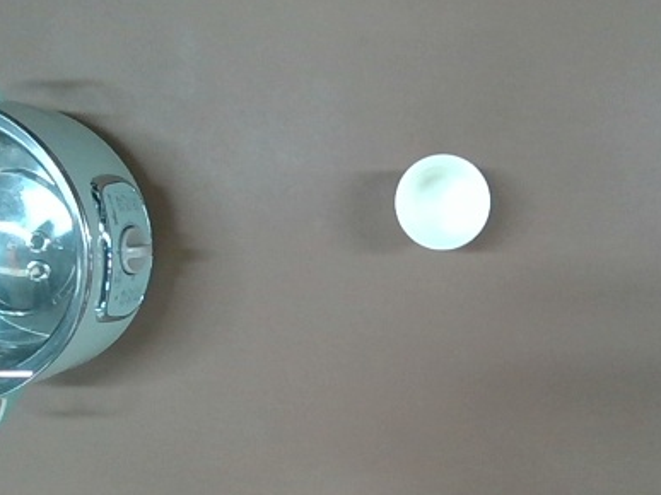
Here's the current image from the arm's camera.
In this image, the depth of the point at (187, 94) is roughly 64 centimeters.
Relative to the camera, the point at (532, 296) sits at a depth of 61 centimeters.
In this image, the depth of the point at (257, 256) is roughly 65 centimeters.
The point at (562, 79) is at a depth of 60 centimeters.
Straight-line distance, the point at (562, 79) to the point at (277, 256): 31 centimeters.
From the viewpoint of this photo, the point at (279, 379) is 65 centimeters away.
